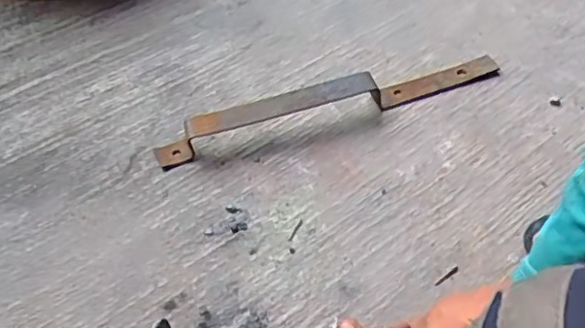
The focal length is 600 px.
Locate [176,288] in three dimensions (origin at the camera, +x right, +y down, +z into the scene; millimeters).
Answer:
(-128, 137, 654)

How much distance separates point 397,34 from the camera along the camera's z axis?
0.968 metres

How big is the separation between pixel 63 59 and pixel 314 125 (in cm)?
41.3

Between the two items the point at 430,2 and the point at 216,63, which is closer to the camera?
the point at 216,63

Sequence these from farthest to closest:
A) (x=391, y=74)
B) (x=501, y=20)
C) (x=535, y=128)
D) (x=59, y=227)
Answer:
1. (x=501, y=20)
2. (x=391, y=74)
3. (x=535, y=128)
4. (x=59, y=227)

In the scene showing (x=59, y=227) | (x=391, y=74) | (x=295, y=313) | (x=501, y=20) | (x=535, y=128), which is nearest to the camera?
(x=295, y=313)

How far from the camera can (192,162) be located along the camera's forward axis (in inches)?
30.59

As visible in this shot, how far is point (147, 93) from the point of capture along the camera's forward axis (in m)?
0.868

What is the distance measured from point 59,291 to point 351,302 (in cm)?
32.1

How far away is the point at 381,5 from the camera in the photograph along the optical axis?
102.2 centimetres

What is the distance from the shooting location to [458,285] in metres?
0.642

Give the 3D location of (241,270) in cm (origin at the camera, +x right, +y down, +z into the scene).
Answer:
(-5.7, 11.9, 66.7)

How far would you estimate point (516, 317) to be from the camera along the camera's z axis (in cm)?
21.1

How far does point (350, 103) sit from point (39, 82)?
0.463m

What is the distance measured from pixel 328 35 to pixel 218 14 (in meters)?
0.198

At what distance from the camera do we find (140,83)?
2.894ft

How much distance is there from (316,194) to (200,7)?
0.462 metres

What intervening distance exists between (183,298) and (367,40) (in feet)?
1.706

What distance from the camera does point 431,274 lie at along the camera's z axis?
0.652 metres

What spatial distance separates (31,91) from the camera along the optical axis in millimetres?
872

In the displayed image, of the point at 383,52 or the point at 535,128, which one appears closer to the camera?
the point at 535,128

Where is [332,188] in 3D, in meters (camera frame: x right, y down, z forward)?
(0.050, 0.031, 0.739)

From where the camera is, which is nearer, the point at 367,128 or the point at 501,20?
the point at 367,128
